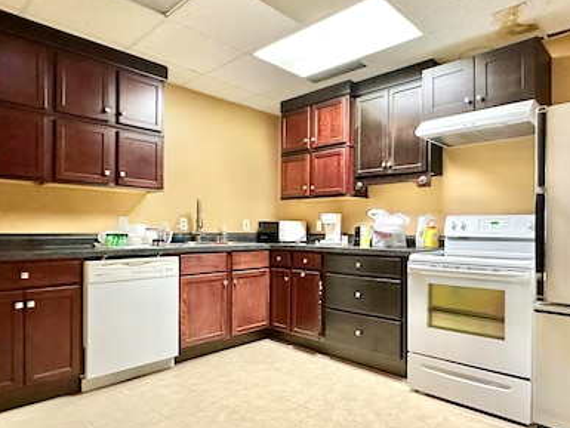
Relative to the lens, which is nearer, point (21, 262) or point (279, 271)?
point (21, 262)

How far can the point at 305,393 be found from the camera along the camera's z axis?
8.47 ft

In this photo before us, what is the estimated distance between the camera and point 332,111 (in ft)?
12.4

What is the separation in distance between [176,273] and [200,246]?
0.31 metres

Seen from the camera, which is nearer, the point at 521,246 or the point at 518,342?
the point at 518,342

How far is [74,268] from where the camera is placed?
283 cm

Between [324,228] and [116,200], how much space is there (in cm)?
197

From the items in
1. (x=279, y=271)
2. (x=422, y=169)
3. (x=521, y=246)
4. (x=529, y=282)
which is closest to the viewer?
(x=529, y=282)

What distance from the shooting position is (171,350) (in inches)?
125

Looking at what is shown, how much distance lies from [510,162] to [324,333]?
81.9 inches

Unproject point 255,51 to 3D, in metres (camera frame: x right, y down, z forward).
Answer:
(-0.20, -1.29, 3.17)

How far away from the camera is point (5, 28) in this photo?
2.90 meters

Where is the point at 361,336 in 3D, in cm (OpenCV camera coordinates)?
(64, 100, 298)

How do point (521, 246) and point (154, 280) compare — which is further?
point (154, 280)

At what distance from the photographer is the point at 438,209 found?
126 inches

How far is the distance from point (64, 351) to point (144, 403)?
65 cm

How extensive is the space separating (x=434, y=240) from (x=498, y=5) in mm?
1729

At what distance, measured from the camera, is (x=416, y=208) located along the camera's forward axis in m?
3.37

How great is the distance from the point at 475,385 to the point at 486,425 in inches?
8.9

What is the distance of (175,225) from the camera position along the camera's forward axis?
3.99 m

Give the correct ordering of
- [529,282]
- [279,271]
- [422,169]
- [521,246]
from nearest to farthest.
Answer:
[529,282], [521,246], [422,169], [279,271]

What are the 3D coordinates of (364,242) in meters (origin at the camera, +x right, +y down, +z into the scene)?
(0.79, 0.28, 3.57)

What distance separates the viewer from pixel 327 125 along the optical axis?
3.81 metres
